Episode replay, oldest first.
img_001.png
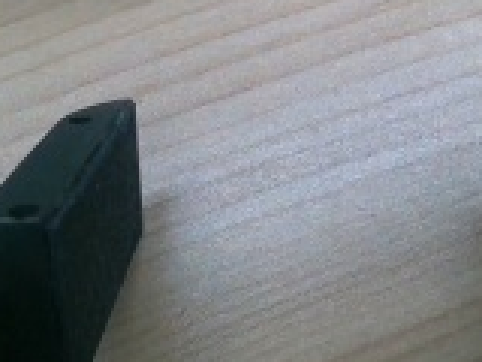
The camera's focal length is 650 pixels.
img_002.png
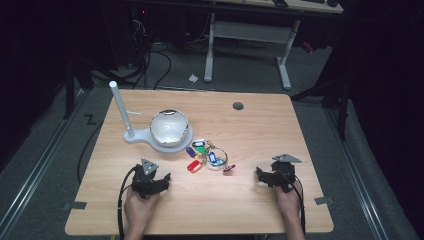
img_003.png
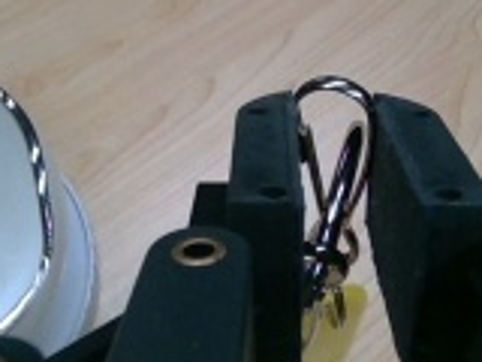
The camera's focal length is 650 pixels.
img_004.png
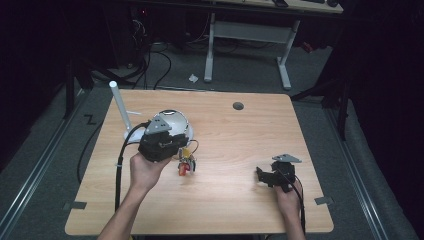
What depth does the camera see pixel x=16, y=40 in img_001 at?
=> 12.4cm
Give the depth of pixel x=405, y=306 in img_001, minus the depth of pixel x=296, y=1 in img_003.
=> -31.1cm
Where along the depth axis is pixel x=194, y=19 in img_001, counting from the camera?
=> 12.5cm
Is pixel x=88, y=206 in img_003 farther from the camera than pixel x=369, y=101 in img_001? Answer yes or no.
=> Yes
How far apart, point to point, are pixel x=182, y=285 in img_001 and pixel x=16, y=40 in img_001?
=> 5.8cm
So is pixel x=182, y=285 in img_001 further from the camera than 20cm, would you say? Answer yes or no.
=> No
